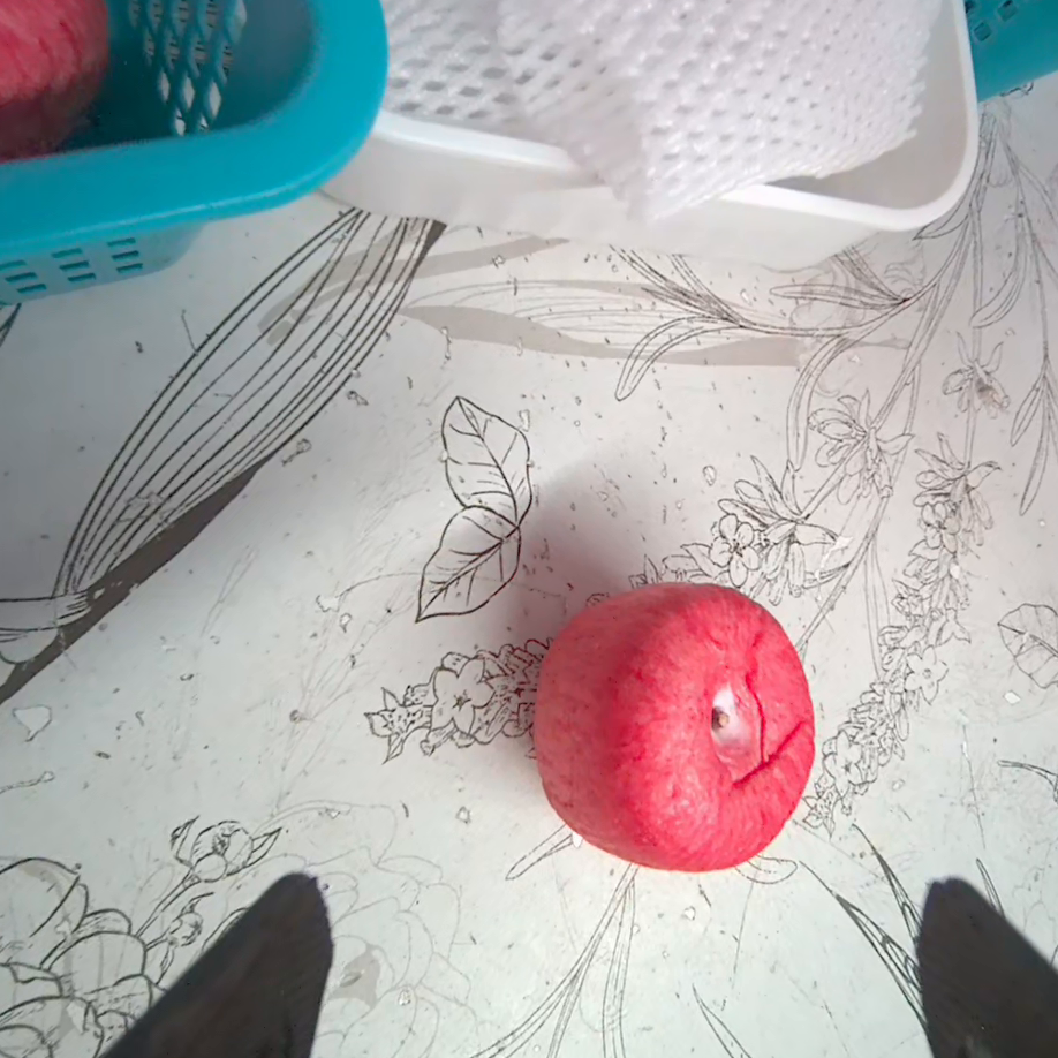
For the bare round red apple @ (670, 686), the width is 0.07 m.
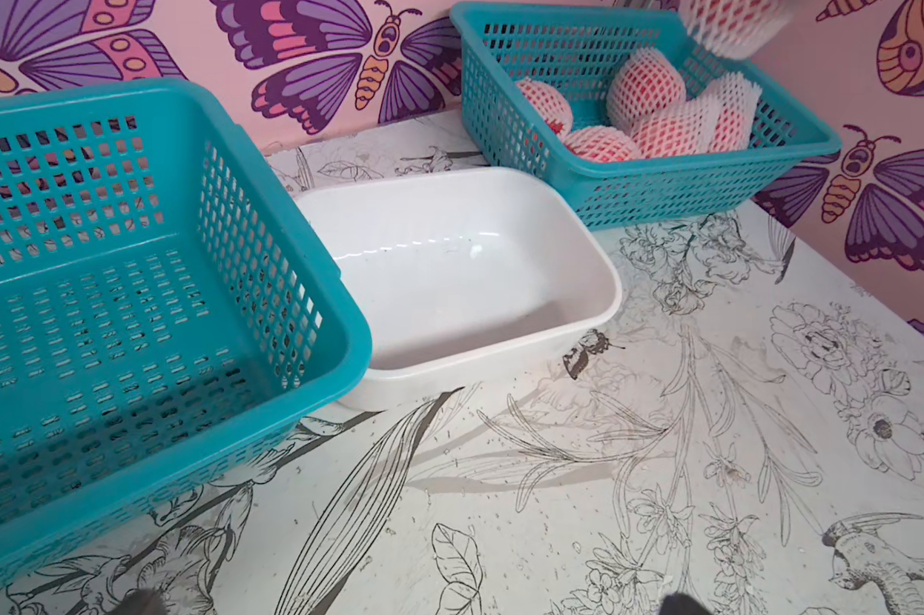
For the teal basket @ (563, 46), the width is 0.38 m.
